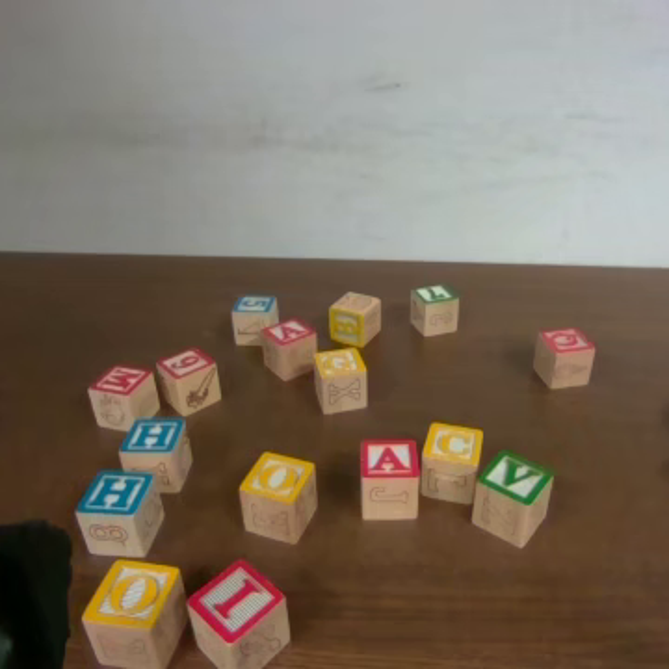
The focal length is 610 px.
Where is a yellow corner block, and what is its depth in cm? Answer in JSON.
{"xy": [134, 588], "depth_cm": 25.4}
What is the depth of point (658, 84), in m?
0.522
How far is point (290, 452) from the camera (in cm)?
37.3
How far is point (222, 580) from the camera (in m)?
0.256
